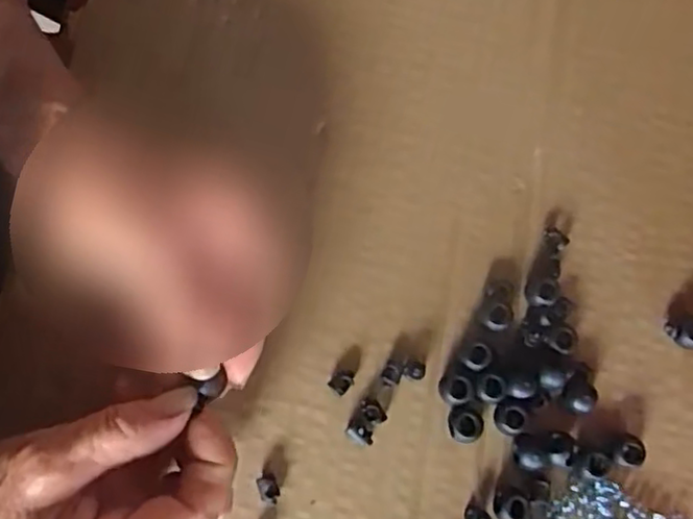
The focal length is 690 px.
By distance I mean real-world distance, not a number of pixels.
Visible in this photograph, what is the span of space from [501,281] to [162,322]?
0.160 m

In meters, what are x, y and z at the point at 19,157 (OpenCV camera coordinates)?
(-0.126, -0.039, 0.258)

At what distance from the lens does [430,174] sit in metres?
0.343

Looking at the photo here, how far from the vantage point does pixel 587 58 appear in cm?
37.0

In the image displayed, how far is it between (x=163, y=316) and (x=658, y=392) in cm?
22.8

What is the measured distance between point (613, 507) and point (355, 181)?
0.186 m

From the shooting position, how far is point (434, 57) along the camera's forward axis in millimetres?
360

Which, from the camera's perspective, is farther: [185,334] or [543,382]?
[543,382]

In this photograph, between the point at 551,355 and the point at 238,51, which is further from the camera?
the point at 238,51

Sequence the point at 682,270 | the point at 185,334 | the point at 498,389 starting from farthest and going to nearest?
the point at 682,270
the point at 498,389
the point at 185,334

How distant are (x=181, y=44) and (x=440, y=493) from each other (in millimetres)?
254

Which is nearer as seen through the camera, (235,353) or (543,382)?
(235,353)

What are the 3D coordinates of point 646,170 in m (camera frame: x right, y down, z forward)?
(0.149, -0.044, 0.354)

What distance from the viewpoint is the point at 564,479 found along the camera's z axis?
1.022 ft

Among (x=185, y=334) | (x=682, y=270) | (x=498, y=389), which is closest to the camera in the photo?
(x=185, y=334)

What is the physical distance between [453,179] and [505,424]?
0.119 meters

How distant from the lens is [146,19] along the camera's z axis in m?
0.353

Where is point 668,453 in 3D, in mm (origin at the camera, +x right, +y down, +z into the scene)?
(146, 88, 323)

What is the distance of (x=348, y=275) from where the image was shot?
0.326 meters

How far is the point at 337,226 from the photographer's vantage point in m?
0.329

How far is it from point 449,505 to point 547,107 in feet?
0.666

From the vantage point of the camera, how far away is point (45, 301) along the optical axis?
25.9 cm

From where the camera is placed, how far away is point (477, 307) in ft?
1.070
